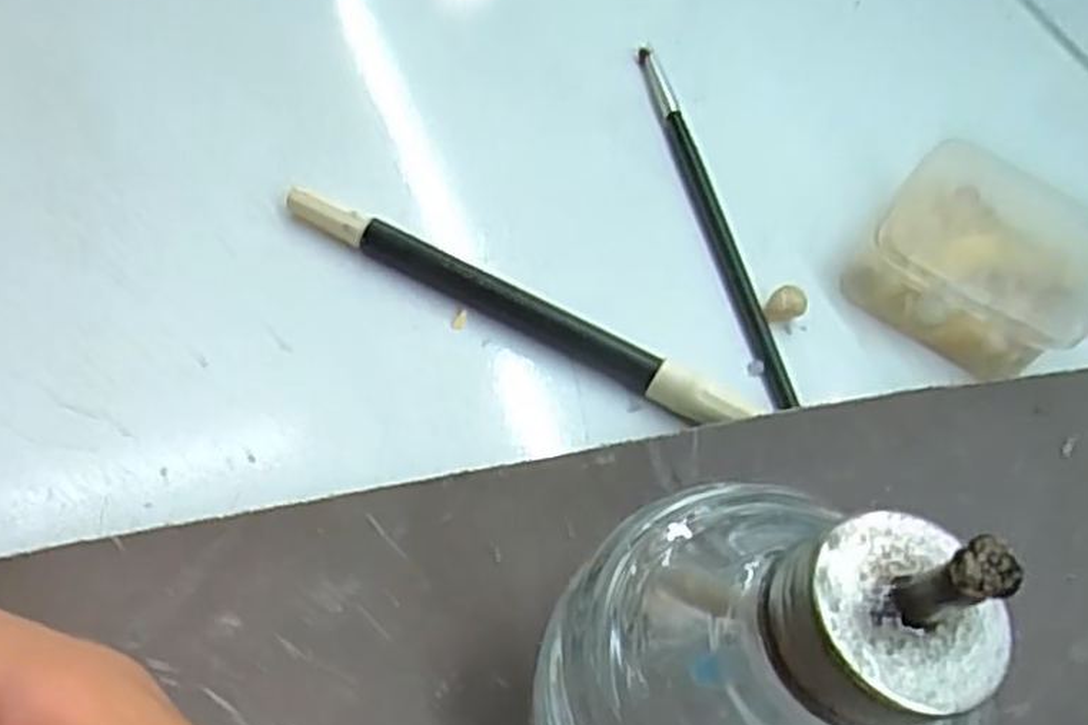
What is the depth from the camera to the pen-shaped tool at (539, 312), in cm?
22.2
